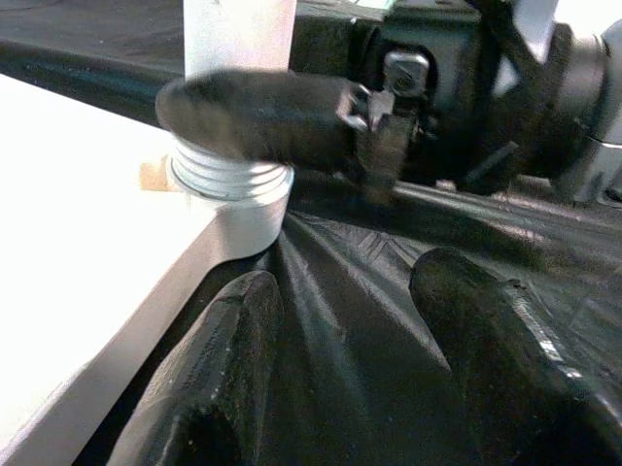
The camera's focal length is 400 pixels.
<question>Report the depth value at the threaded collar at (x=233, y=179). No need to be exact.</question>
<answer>0.14 meters</answer>
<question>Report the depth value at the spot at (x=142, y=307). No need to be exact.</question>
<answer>0.12 meters</answer>
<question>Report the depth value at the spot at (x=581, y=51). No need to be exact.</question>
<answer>0.10 meters</answer>
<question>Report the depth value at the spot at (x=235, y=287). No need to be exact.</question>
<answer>0.09 meters</answer>
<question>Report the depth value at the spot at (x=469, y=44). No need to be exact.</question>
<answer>0.10 meters</answer>
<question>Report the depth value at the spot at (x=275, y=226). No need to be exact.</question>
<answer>0.18 meters</answer>
